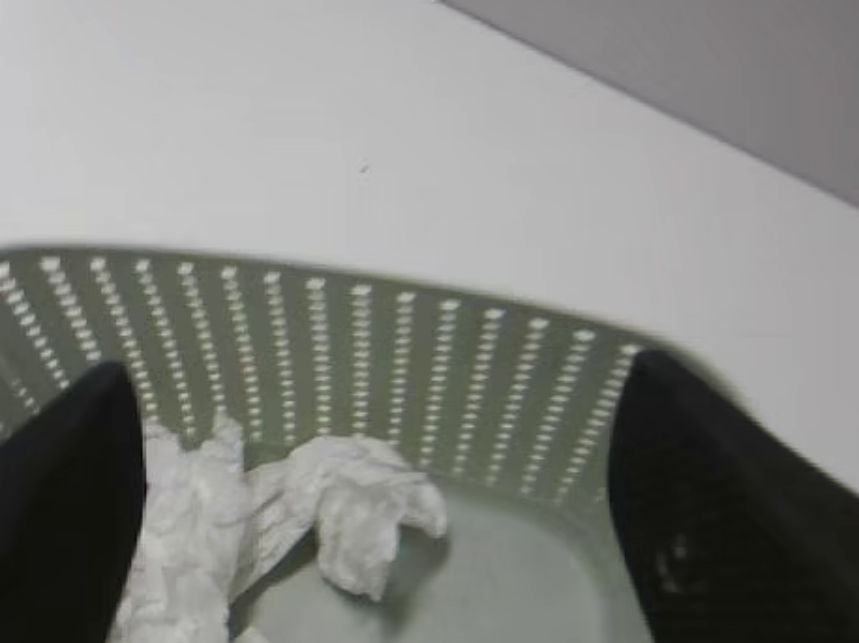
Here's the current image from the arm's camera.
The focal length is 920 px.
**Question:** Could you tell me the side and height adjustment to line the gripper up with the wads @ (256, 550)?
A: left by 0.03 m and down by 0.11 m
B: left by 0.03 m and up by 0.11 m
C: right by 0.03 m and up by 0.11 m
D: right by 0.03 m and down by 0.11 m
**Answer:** A

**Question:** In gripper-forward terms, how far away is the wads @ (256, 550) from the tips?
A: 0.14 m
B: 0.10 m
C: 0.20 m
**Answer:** B

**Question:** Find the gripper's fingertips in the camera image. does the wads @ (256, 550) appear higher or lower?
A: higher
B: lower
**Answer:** B

